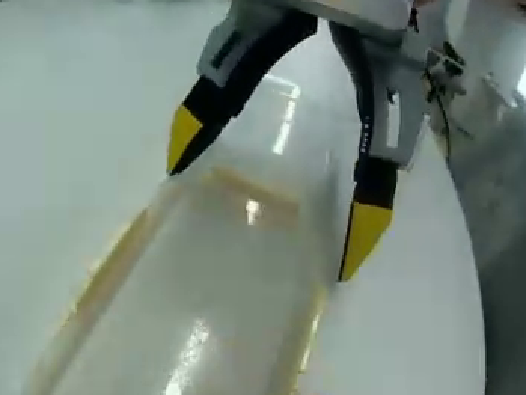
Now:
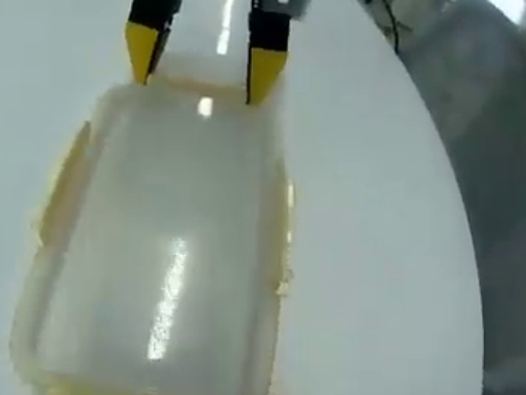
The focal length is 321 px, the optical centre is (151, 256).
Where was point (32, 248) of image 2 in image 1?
[66, 311]
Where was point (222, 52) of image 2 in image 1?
[278, 152]
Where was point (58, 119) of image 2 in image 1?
[116, 189]
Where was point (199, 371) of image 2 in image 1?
out of view
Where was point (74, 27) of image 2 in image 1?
[149, 95]
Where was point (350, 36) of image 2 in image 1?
hidden
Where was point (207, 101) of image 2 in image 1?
[255, 203]
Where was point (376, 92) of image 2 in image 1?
[420, 211]
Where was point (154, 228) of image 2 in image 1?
[182, 319]
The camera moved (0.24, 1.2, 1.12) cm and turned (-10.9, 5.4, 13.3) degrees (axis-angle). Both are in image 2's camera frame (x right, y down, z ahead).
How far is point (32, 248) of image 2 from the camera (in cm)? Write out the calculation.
In image 1: (66, 311)
Lens distortion: too large to triangulate
Depth by eye ≈ 15.1 cm
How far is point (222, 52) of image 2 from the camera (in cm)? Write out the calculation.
In image 1: (278, 152)
Lens distortion: too large to triangulate
Depth by eye ≈ 21.4 cm
